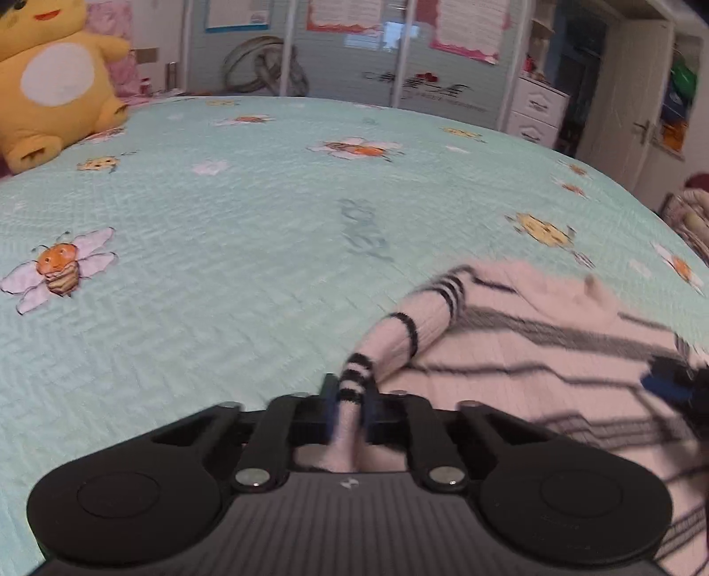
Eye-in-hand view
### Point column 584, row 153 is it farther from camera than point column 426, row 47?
yes

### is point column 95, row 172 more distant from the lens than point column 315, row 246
yes

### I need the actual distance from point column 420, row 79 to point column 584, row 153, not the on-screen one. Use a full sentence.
Point column 584, row 153 lies at a distance from point column 420, row 79 of about 72.5 inches.

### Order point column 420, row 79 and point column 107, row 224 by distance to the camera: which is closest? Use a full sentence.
Of the two, point column 420, row 79 and point column 107, row 224, the one nearest the camera is point column 107, row 224.

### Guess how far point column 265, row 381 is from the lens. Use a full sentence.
In this image, the depth of point column 265, row 381 is roughly 7.1 inches.

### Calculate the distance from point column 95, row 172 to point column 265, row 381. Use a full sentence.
distance from point column 95, row 172 to point column 265, row 381 is roughly 19.7 inches

